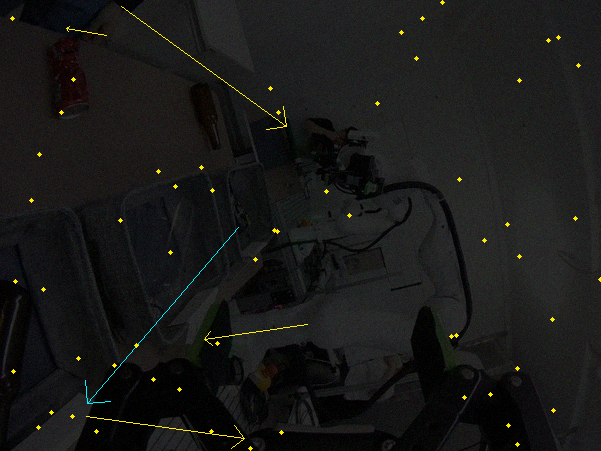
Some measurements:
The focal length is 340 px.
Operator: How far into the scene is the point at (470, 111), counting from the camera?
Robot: around 2.85 m
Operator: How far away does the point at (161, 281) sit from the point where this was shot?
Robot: around 0.58 m
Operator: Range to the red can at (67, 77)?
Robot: around 0.38 m
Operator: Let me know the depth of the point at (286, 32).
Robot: around 2.64 m
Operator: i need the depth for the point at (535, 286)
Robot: around 2.64 m
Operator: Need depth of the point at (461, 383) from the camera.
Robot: around 0.09 m
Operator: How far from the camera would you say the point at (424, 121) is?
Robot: around 2.93 m
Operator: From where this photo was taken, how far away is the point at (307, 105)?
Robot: around 3.04 m
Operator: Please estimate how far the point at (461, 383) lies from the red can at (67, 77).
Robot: around 0.56 m
